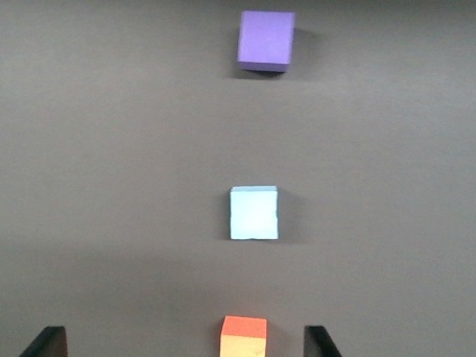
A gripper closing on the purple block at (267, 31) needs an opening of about 2.5 inches.
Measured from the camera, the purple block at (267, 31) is 19.5 inches away.
